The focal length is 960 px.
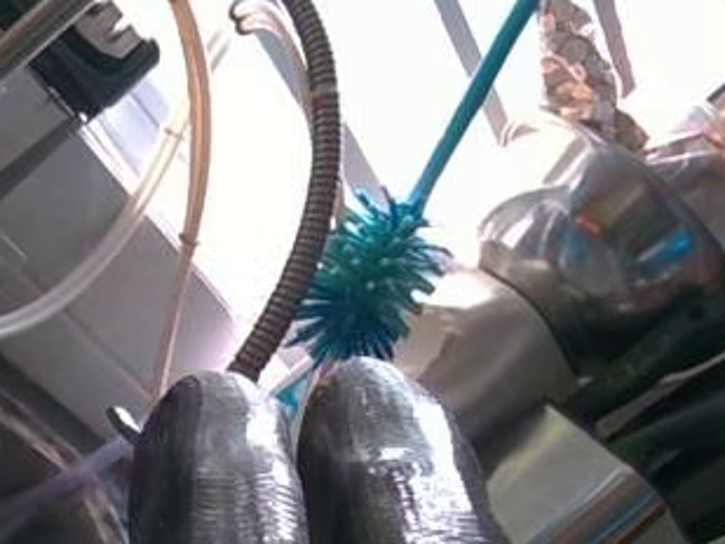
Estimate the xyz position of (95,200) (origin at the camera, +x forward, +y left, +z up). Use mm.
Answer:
(514, 151, 41)

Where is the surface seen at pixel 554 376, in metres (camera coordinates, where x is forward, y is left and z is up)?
(0.569, -0.112, -0.063)

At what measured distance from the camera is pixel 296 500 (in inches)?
2.82

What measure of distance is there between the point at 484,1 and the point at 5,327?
0.366 meters

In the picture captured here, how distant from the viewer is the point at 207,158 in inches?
18.52

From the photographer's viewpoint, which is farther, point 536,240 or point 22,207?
point 536,240

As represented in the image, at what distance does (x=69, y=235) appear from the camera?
1.676 feet

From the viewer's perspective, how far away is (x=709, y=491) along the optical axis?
0.573m

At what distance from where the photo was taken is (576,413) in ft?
1.821

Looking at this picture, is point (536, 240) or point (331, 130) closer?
point (331, 130)

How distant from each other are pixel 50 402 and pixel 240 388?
0.493m

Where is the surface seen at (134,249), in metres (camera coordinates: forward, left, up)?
(0.555, 0.138, 0.014)

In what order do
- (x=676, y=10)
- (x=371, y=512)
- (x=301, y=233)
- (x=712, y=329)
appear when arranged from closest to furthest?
(x=371, y=512) < (x=301, y=233) < (x=712, y=329) < (x=676, y=10)

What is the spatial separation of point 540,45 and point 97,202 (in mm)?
271

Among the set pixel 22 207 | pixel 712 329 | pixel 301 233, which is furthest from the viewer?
pixel 712 329

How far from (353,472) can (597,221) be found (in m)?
0.515

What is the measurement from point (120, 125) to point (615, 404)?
326mm

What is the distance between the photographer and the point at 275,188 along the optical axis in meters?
0.632

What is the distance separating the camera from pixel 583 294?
1.855 ft

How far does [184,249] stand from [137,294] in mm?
95

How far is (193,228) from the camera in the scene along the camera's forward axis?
18.84 inches

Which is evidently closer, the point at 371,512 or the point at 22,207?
the point at 371,512

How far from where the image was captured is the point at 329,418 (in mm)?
85
